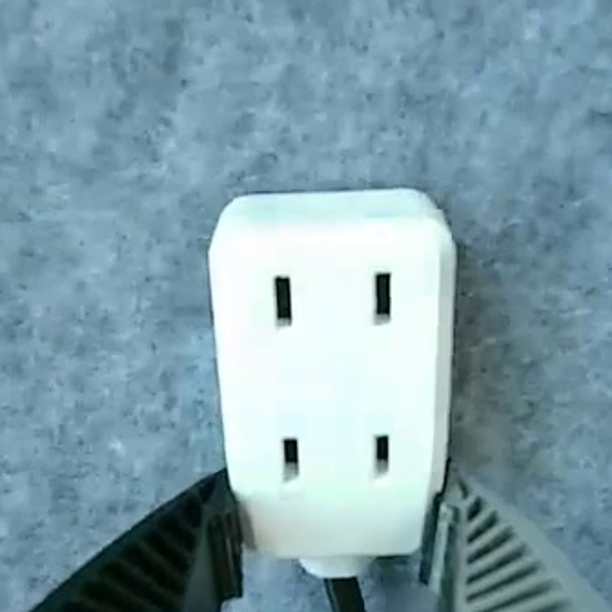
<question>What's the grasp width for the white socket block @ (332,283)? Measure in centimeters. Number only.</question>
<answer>3.2</answer>
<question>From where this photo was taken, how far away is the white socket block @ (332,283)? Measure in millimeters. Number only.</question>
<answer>107</answer>
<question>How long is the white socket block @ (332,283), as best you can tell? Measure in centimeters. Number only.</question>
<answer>5.9</answer>
